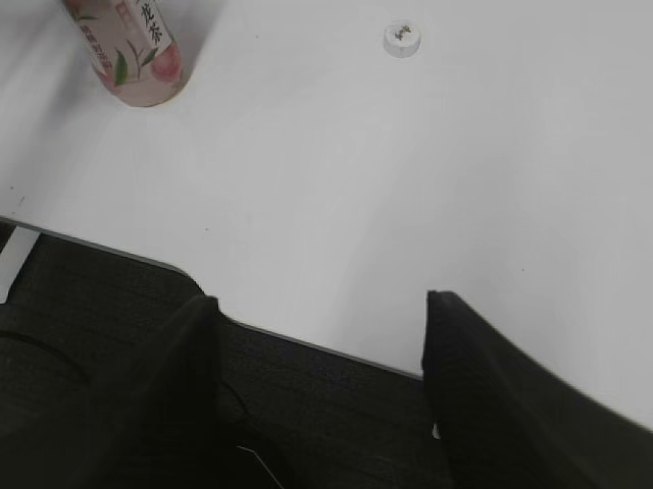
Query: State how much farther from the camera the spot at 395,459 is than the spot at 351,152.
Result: About 642 mm further away.
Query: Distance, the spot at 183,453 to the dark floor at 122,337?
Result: roughly 1165 mm
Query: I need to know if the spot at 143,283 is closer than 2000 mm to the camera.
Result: Yep
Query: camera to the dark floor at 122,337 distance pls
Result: The dark floor at 122,337 sits about 1149 mm away.
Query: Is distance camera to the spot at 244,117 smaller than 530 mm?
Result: Yep
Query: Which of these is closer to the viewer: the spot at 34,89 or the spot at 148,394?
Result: Pretty sure it's the spot at 148,394.
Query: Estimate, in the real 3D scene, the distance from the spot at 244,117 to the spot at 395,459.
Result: They're about 862 mm apart.
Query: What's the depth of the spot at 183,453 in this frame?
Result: Estimated at 93 mm.
